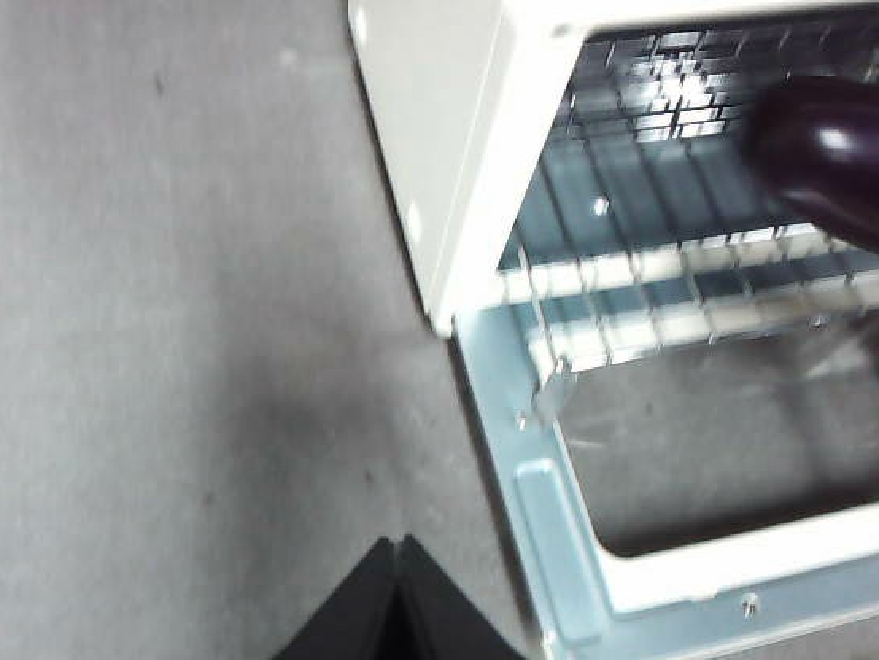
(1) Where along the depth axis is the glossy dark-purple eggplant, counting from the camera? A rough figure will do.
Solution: The camera is 28 cm from the glossy dark-purple eggplant.
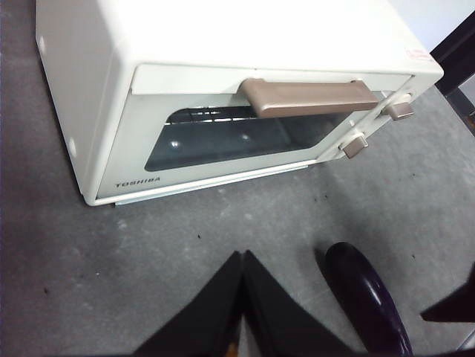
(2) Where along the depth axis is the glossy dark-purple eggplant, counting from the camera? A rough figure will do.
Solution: The camera is 38 cm from the glossy dark-purple eggplant.
